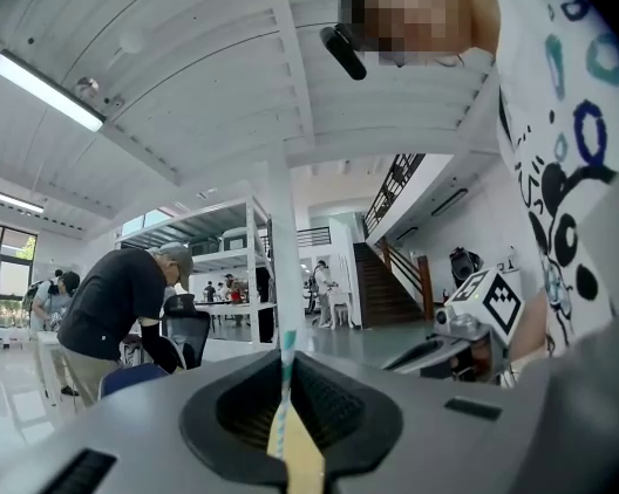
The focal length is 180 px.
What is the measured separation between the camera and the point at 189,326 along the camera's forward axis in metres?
0.99

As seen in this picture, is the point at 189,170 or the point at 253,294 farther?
the point at 189,170

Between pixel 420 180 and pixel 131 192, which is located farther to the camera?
pixel 420 180

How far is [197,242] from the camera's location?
1.43 m

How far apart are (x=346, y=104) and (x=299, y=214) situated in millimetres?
6474

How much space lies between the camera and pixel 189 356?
89.2cm

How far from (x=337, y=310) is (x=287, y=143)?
10.979ft

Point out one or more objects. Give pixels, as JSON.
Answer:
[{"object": "straw", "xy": [284, 393]}]

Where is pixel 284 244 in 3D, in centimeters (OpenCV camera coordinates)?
(-24.6, -3.1, 172.8)

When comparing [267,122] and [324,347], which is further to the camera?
[324,347]

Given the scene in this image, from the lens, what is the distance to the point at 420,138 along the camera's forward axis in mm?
2004

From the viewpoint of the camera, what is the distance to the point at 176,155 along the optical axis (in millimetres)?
1836

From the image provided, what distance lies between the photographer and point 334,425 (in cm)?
6.2

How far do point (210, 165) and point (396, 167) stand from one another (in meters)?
4.53

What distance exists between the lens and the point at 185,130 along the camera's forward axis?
1.56 m

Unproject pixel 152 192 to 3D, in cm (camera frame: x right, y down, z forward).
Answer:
(-254.5, -98.6, 223.6)

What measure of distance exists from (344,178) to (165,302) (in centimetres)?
810.9

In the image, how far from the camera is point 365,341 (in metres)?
2.62
